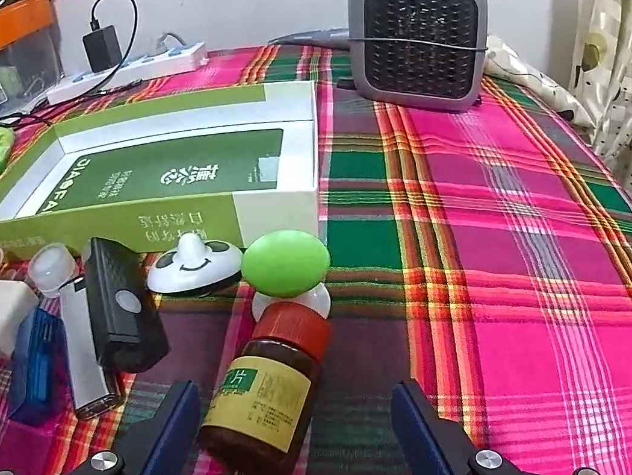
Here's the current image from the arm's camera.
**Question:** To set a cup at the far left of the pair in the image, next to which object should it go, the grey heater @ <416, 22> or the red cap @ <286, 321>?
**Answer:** The red cap.

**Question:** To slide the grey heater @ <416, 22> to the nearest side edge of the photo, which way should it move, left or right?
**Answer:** Right.

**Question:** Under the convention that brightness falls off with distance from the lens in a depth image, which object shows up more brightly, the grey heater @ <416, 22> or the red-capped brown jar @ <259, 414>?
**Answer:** The red-capped brown jar.

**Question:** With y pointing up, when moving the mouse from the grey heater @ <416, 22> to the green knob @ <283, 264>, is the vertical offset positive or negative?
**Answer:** Negative.

